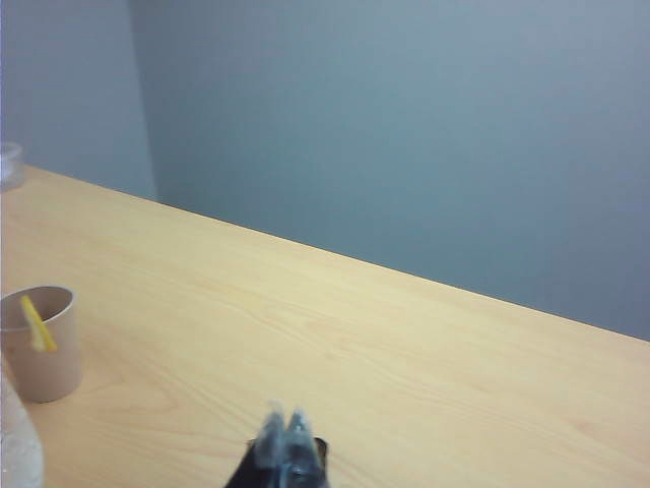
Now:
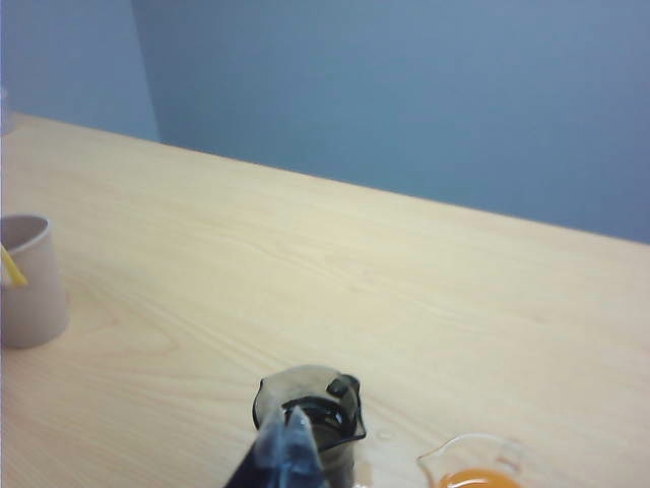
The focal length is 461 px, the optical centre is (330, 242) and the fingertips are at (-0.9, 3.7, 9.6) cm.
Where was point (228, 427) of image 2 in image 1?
[220, 480]
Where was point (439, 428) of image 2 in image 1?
[392, 485]
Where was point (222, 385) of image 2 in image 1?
[215, 442]
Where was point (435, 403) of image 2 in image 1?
[390, 463]
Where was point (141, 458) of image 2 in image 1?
out of view
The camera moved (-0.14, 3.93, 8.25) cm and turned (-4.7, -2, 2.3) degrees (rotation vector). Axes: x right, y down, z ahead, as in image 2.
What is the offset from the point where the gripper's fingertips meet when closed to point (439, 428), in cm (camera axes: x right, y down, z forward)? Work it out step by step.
Match in image 1: (392, 485)
Lens distortion: small
Corrected for the turn = (392, 485) rotated by (4.7, 2, -2.3) degrees = (414, 437)
Disparity in x = 414 - 439 = -25 px
Pixels from centre = 414 - 330 = 84 px
Depth = (focal length × move right - pixels from centre × move ahead) / disparity = (461 × (-0.14) - 84 × 8.25) / (-25) = (-64.54 - 693) / (-25) = -757.54 / (-25) = 30.3 cm
Right of the camera = (x - centre x) × depth / focal length = (439 - 330) × 30.3 / 461 = 7.2 cm
Down from the camera = (y - centre y) × depth / focal length = (428 - 242) × 30.3 / 461 = 12.2 cm
Offset = (right, down, depth) - fingertips = (7.2, 12.2, 30.3) - (-0.9, 3.7, 9.6) = (8.1, 8.5, 20.7) cm
Between the fingers? no
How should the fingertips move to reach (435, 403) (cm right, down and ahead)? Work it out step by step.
Match in image 1: (390, 463)
Lens distortion: small
Corrected for the turn = (390, 463) rotated by (4.7, 2, -2.3) degrees = (412, 416)
Disparity in x = 412 - 435 = -23 px
Pixels from centre = 412 - 330 = 82 px
Depth = (focal length × move right - pixels from centre × move ahead) / disparity = (461 × (-0.14) - 82 × 8.25) / (-23) = (-64.54 - 676.5) / (-23) = -741.04 / (-23) = 32.2 cm
Right of the camera = (x - centre x) × depth / focal length = (435 - 330) × 32.2 / 461 = 7.3 cm
Down from the camera = (y - centre y) × depth / focal length = (403 - 242) × 32.2 / 461 = 11.2 cm
Offset = (right, down, depth) - fingertips = (7.3, 11.2, 32.2) - (-0.9, 3.7, 9.6) = (8.2, 7.5, 22.6) cm
Between the fingers? no
